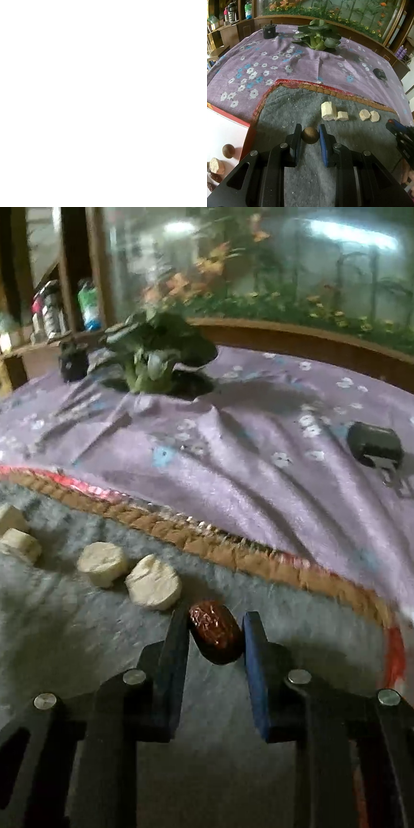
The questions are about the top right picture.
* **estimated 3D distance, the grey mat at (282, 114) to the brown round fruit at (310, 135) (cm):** 8.5
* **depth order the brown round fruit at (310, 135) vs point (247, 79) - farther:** point (247, 79)
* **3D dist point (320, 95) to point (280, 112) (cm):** 9.1
